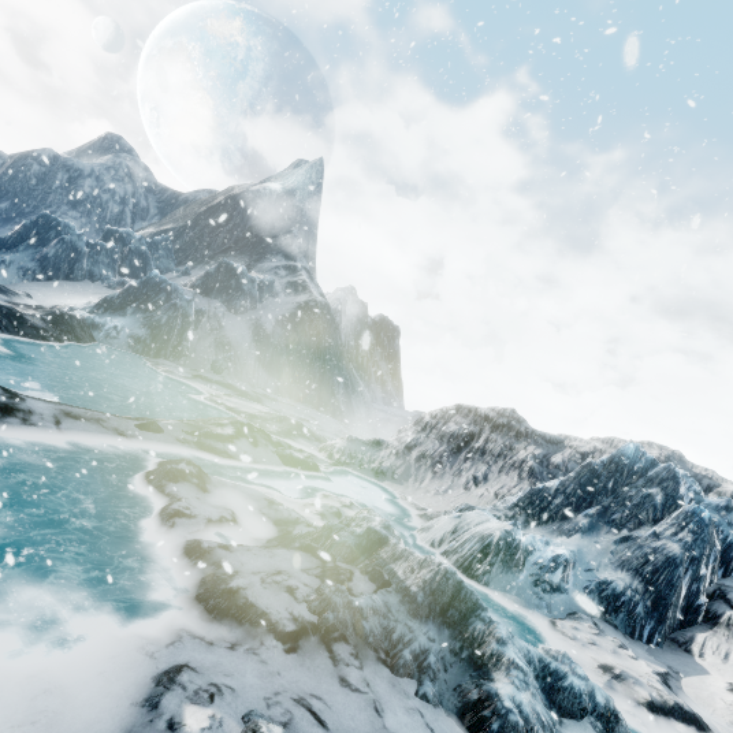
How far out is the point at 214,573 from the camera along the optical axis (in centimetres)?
572

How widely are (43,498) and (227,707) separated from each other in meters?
4.97

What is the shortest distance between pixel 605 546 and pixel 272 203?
59772 mm

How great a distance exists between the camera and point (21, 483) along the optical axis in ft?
22.0

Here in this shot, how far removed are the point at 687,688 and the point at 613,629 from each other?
1693mm

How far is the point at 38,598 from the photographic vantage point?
4.54 metres

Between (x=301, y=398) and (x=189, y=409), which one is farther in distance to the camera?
(x=301, y=398)

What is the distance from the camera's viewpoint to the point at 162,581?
5526 mm

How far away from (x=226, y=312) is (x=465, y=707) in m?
38.3

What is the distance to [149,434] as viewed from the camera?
11127 millimetres

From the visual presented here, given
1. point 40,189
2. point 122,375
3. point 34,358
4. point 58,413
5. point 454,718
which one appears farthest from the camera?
point 40,189

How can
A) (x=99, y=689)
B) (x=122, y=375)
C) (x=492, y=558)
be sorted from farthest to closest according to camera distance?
(x=122, y=375) → (x=492, y=558) → (x=99, y=689)

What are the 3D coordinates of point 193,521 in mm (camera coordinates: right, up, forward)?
(-2927, -2630, 7186)

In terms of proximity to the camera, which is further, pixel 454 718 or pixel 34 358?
pixel 34 358

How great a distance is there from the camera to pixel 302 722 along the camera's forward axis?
12.4 feet

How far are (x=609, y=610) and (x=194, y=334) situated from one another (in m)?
32.8

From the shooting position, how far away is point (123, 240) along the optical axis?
46226 mm

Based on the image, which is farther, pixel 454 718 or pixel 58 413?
pixel 58 413

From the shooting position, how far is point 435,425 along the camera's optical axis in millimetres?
21402

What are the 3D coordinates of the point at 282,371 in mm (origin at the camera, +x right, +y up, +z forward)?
(-7512, -504, 38593)

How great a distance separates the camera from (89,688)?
352 cm

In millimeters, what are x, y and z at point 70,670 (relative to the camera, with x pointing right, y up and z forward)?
(-2609, -2682, 3657)

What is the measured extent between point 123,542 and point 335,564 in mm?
3208
